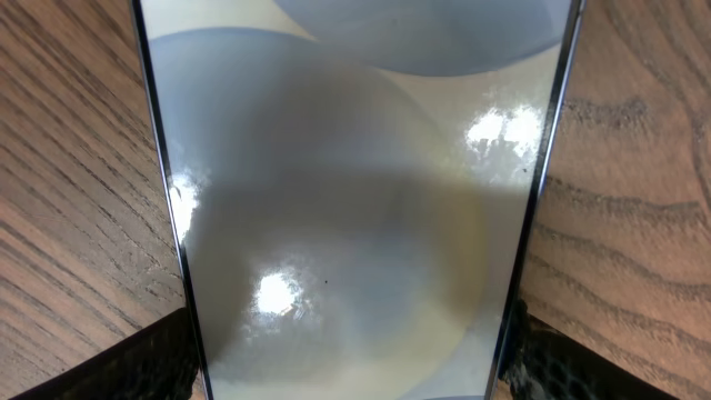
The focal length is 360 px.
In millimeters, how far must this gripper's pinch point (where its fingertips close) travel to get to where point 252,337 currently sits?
25

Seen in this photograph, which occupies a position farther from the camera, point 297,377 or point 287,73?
point 297,377

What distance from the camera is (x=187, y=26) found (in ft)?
0.215

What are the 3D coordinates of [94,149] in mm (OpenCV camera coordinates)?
(-58, -11, 79)

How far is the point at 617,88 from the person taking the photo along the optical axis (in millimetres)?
73

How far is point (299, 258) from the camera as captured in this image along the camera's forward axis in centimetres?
8.1

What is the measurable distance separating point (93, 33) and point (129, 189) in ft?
0.107

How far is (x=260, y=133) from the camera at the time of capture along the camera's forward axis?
7.2cm

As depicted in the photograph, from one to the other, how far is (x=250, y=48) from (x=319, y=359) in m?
0.074

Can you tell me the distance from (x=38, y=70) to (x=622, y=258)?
13.7 cm

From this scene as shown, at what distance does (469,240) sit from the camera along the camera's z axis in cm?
8.0

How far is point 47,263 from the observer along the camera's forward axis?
0.296 feet

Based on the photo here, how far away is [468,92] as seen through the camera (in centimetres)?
6.9

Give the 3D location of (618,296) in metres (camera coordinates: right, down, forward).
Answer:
(0.067, 0.025, 0.092)

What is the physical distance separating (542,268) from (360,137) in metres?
0.057

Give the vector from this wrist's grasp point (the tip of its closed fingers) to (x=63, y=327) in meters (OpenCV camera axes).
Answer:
(-0.079, 0.001, 0.003)

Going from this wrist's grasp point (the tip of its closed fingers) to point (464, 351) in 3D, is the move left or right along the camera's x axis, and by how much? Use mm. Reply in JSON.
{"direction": "right", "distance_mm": 28}

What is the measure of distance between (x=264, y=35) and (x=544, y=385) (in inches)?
3.65

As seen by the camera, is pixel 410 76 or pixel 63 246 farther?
pixel 63 246

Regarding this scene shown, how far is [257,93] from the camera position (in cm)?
6.9

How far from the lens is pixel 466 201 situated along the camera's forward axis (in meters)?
0.077

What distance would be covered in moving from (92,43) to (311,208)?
54 millimetres

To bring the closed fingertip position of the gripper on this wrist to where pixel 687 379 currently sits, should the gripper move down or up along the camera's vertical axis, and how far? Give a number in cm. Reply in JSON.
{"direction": "down", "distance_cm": 1.7}

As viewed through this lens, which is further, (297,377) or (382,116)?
(297,377)

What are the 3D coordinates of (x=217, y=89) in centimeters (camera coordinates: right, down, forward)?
(-2.7, -2.1, 6.9)
